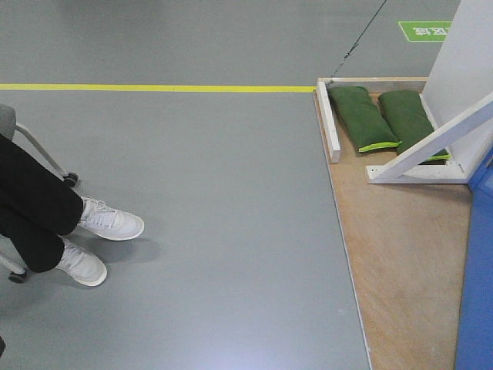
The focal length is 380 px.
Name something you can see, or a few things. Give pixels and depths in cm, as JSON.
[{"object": "wooden platform base", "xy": [408, 240], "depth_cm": 147.0}, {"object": "grey office chair", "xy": [9, 128], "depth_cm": 128.5}]
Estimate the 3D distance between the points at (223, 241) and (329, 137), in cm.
69.8
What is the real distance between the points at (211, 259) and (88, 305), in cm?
45.9
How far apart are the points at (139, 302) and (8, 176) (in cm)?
60.4
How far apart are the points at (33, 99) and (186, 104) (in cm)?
85.9
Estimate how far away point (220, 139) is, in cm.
185.1
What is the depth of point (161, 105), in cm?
202.3
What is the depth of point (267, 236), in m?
1.498
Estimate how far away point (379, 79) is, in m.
2.039
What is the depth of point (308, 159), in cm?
175.2
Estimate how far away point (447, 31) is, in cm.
169.6
